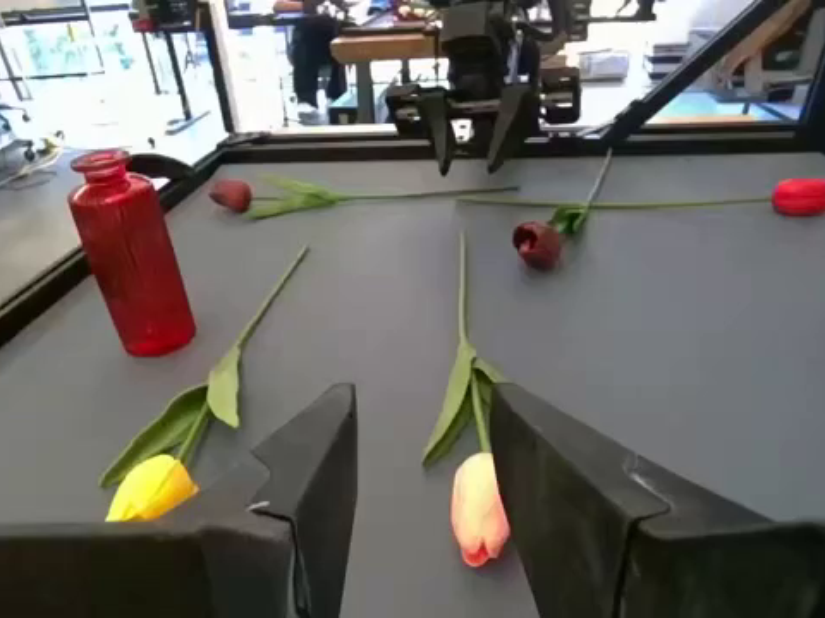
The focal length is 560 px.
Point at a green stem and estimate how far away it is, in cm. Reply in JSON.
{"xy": [250, 328], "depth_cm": 40.5}
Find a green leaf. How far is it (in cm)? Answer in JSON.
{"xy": [165, 431], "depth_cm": 30.7}
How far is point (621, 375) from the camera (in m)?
0.332
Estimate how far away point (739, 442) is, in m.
0.281
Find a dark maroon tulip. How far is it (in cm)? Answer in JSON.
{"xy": [535, 239], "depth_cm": 43.3}
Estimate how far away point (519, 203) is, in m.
0.564
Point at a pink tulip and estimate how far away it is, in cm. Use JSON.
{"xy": [478, 521], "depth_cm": 23.0}
